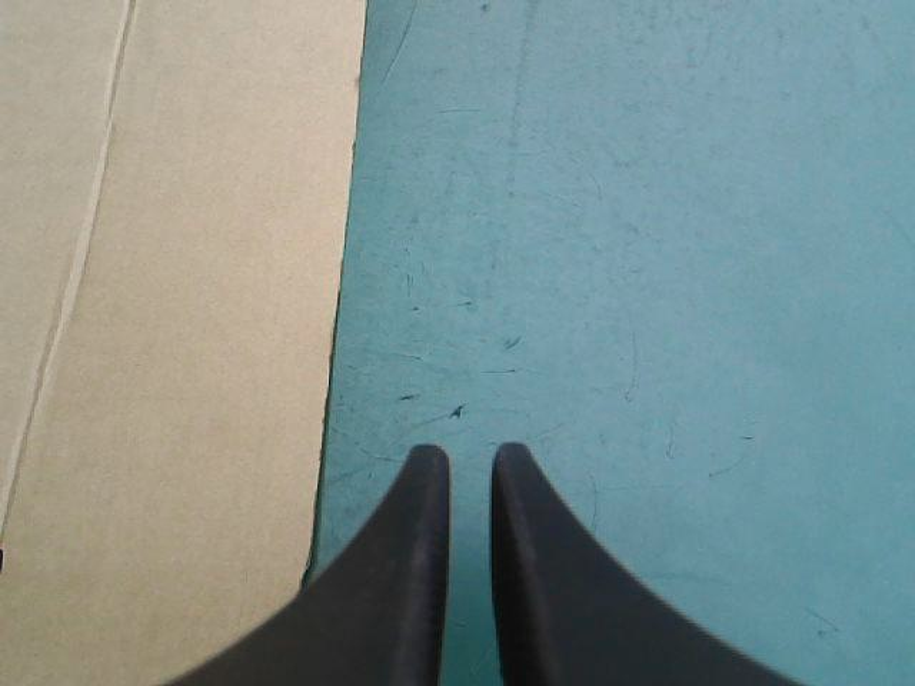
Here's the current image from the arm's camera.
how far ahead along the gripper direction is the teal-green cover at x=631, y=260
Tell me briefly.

Still 15.7 cm.

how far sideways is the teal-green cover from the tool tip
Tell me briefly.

About 6.5 cm right.

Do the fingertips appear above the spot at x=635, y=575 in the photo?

Yes.

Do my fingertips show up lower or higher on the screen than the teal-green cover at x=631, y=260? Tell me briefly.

In the picture, the fingertips appear lower than the teal-green cover at x=631, y=260.

